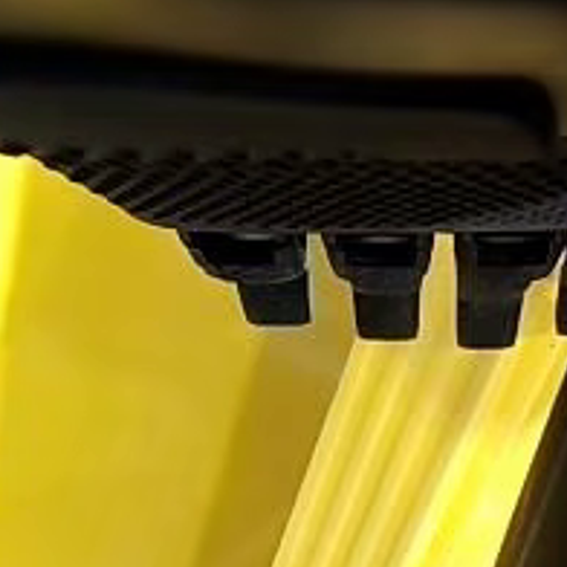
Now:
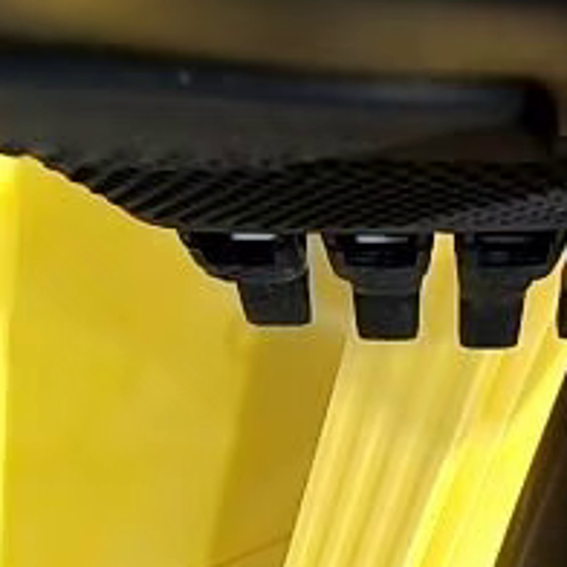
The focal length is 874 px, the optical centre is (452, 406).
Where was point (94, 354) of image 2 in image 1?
[82, 396]
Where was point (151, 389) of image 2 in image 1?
[136, 432]
